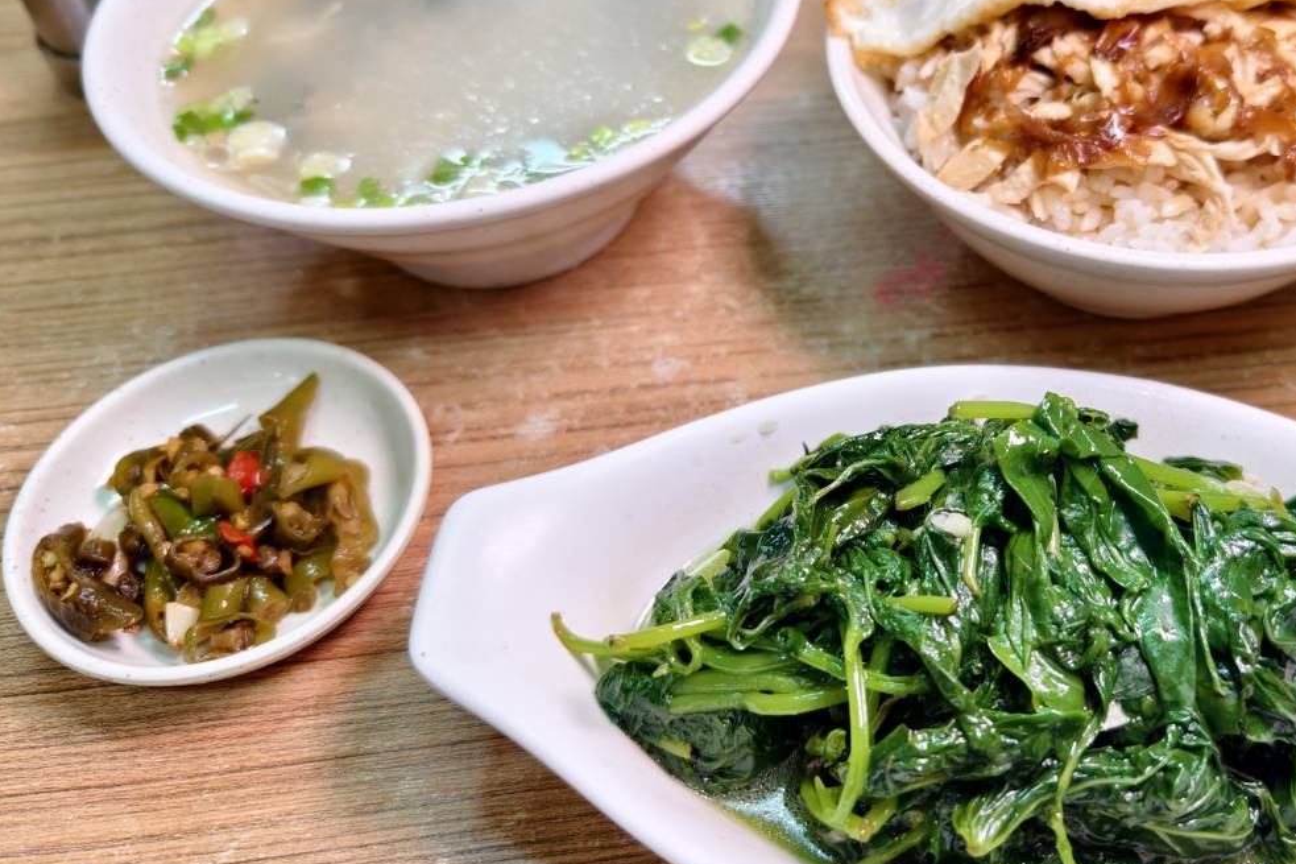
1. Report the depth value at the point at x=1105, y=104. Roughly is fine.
Approximately 42 cm
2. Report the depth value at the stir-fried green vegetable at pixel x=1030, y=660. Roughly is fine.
Approximately 33 cm
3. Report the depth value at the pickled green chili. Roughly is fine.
Approximately 39 cm
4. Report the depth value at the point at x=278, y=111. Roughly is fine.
Approximately 44 cm
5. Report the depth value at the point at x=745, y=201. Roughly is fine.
Approximately 48 cm
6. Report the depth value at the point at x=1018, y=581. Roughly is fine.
Approximately 34 cm
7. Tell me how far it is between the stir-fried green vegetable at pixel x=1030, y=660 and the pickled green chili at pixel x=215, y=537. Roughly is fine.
Approximately 18 cm
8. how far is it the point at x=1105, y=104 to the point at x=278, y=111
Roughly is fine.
Approximately 20 cm
